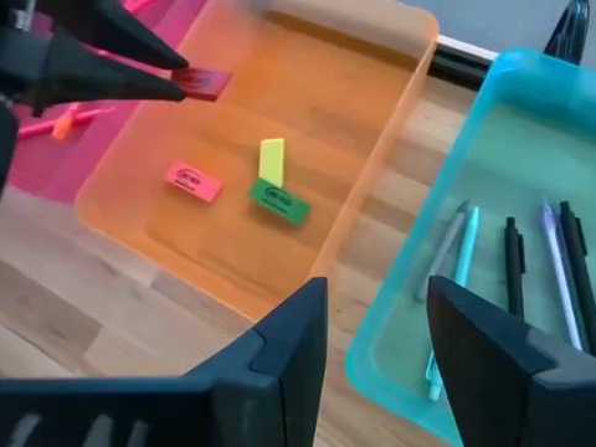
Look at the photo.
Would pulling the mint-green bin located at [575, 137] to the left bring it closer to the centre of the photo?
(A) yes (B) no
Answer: A
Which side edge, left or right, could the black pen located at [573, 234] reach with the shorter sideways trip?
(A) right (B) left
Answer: A
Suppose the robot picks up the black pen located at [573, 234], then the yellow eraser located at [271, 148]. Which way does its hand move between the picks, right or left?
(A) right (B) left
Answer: B
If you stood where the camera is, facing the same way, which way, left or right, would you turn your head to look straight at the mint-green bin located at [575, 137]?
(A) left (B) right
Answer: B
